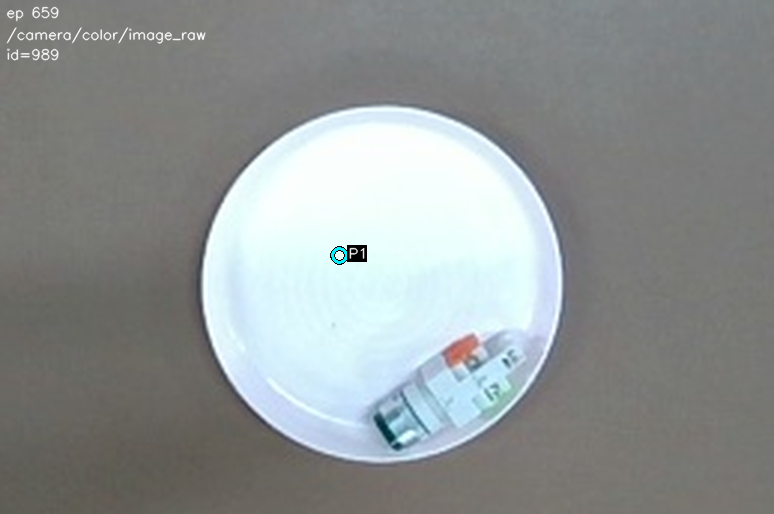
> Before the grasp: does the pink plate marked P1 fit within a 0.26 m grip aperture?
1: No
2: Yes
2
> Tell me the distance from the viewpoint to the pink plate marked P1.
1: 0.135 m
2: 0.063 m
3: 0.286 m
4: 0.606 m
4
